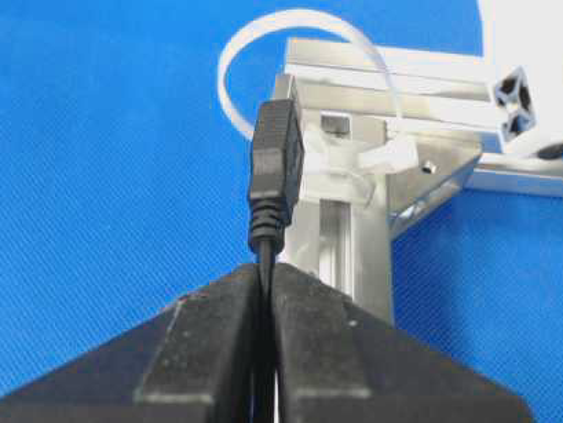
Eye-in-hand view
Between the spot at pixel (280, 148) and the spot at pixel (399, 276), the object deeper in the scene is the spot at pixel (399, 276).
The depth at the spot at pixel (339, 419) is 78 mm.
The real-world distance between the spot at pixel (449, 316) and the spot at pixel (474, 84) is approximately 69 mm.
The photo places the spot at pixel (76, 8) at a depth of 310 mm.
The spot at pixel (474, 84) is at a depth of 265 mm.
